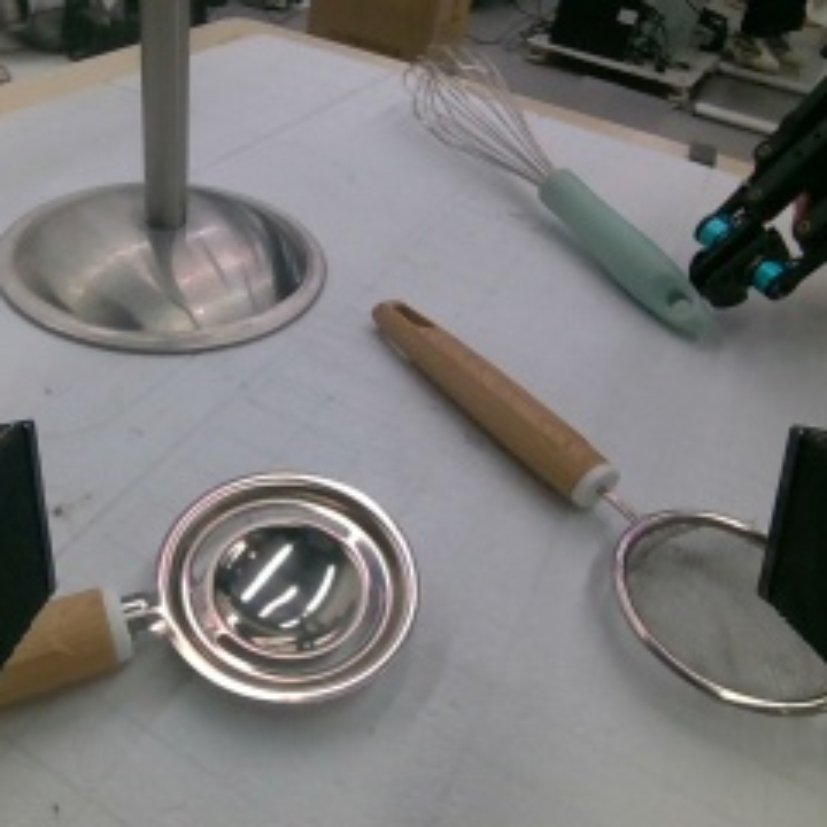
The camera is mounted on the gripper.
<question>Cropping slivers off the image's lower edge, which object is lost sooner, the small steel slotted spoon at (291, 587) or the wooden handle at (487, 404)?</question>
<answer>the small steel slotted spoon</answer>
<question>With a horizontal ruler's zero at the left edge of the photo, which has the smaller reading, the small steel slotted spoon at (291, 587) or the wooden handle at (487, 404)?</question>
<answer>the small steel slotted spoon</answer>
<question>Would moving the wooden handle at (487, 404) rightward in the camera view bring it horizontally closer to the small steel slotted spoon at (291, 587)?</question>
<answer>no</answer>
